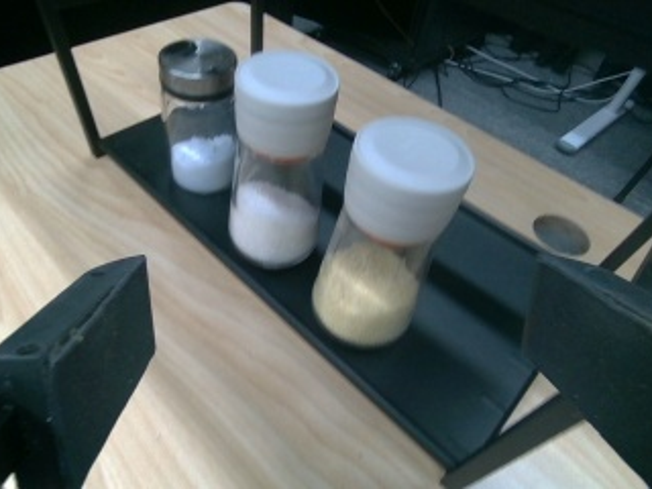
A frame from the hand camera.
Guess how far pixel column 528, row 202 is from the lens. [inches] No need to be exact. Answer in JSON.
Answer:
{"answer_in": 16}
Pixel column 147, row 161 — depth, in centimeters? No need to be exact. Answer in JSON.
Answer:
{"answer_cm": 36}
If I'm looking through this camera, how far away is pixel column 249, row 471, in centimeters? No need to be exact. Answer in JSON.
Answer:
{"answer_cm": 23}
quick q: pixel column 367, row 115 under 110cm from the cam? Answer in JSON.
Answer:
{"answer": true}
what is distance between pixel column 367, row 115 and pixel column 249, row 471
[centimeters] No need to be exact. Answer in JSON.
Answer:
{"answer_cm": 36}
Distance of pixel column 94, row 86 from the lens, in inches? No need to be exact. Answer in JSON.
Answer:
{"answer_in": 17}
